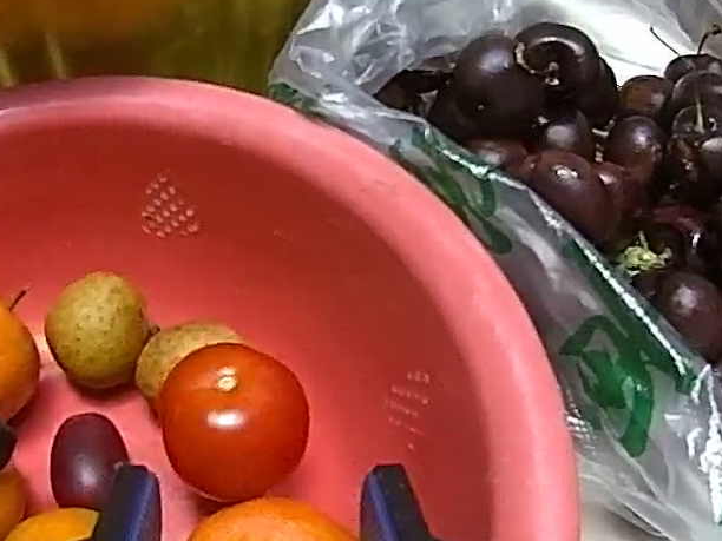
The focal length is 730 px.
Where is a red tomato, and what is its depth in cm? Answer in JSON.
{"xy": [235, 420], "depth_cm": 14.3}
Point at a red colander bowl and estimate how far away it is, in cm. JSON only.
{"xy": [445, 241], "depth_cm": 13.9}
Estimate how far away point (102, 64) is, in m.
0.186
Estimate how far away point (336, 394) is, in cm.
16.7
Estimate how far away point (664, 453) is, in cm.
11.3
